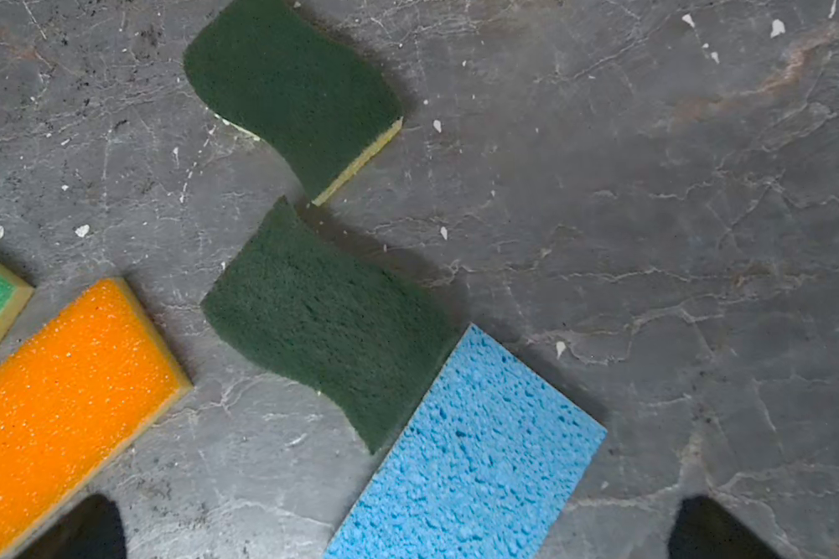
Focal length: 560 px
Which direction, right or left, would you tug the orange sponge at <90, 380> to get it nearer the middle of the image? Right.
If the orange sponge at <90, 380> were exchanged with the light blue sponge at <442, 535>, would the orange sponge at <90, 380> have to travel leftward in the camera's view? No.
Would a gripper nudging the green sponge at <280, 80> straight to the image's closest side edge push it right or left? Left.
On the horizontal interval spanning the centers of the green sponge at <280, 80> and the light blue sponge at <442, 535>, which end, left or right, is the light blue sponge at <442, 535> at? Right.
